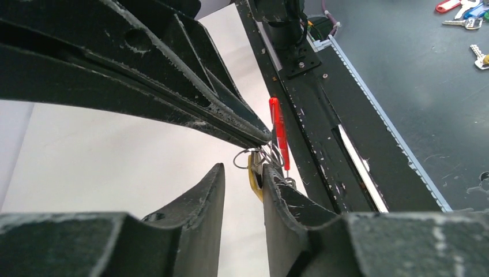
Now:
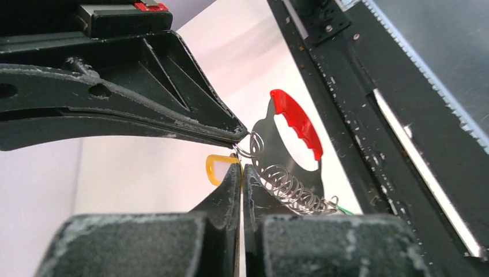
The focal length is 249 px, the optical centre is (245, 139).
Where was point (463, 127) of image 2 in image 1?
[410, 165]
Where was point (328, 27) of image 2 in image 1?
[301, 64]
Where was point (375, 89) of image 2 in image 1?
[339, 124]
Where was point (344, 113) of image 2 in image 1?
[311, 144]
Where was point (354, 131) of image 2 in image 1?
[320, 160]
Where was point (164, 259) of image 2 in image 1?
on the gripper
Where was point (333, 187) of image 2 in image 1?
hidden
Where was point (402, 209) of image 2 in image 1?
hidden
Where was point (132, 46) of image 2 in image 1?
moved
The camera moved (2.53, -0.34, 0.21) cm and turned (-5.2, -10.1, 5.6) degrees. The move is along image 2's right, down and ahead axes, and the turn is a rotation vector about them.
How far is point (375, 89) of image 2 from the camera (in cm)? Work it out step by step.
Same point in image 1: (339, 124)
Lens distortion: small
With the camera's turn undone = (339, 124) rotated by (5.2, 10.1, -5.6) degrees = (391, 86)
Disparity in x = 391 - 375 = 16 px
Pixels from centre = 391 - 245 = 146 px
Depth = (focal length * move right - pixels from centre * move ahead) / disparity = (249 * 2.53 - 146 * 0.21) / 16 = (629.97 - 30.66) / 16 = 599.31 / 16 = 37.5 cm
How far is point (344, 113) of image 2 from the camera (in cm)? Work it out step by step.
Same point in image 1: (311, 144)
Lens distortion: small
With the camera's turn undone = (311, 144) rotated by (5.2, 10.1, -5.6) degrees = (360, 112)
Disparity in x = 360 - 344 = 16 px
Pixels from centre = 360 - 245 = 115 px
Depth = (focal length * move right - pixels from centre * move ahead) / disparity = (249 * 2.53 - 115 * 0.21) / 16 = (629.97 - 24.15) / 16 = 605.82 / 16 = 37.9 cm
